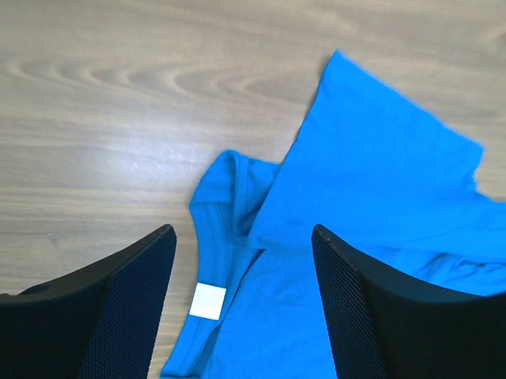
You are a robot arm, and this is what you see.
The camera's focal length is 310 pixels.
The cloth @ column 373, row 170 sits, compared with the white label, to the right in the photo.
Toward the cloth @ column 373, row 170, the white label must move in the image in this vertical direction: up.
